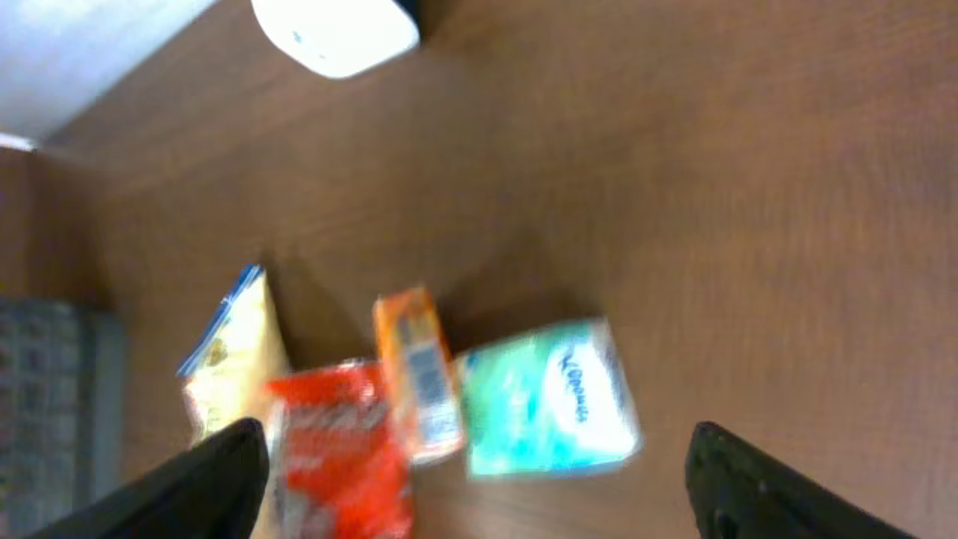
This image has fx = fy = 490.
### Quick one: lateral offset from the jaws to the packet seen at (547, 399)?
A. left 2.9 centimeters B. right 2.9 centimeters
B. right 2.9 centimeters

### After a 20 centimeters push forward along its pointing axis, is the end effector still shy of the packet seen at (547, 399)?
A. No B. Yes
A. No

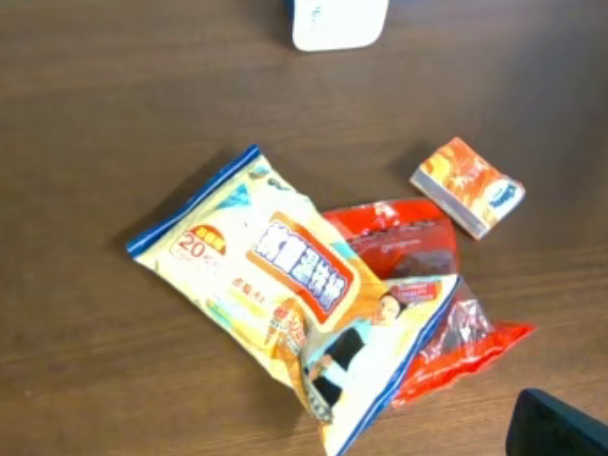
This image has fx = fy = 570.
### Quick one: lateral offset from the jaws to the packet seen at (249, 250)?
right 1.2 centimeters

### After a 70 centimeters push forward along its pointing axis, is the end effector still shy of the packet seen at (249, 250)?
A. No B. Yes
A. No

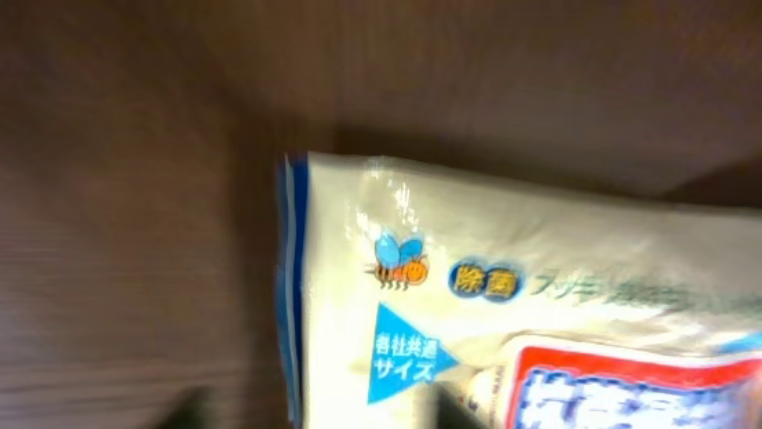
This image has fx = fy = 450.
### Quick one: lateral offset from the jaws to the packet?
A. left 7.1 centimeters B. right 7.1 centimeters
B. right 7.1 centimeters

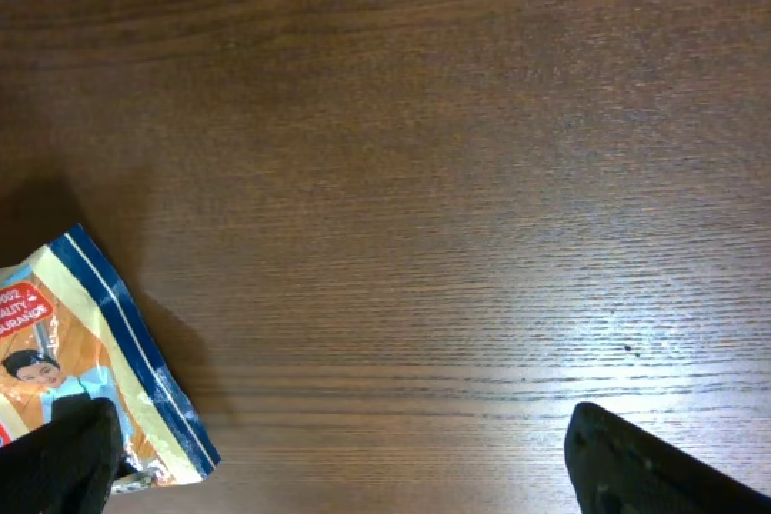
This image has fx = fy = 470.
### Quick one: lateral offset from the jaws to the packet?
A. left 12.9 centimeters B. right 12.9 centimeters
A. left 12.9 centimeters

